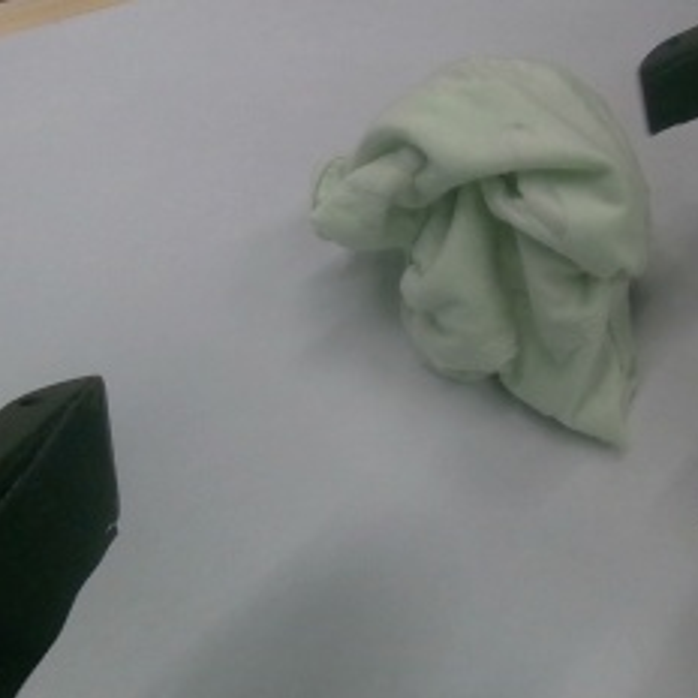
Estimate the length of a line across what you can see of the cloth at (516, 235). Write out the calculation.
Actual size ~ 9.1 cm
Edge pixels: (404, 100), (633, 375)
Size in the image = sqrt((633 - 404)**2 + (375 - 100)**2) = 358 px
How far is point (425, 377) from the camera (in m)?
0.179
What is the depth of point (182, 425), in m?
0.167
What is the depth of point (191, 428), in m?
0.166
